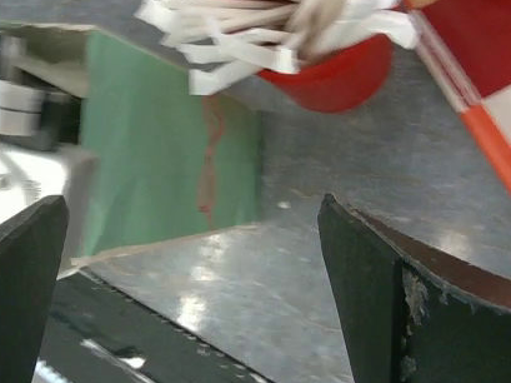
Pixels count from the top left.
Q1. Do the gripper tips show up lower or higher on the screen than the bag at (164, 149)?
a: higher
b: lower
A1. b

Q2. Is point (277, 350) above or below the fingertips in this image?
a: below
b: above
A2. a

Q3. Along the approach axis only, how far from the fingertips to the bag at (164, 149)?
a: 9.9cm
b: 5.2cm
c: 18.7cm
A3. a

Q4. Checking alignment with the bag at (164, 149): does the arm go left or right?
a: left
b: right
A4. a

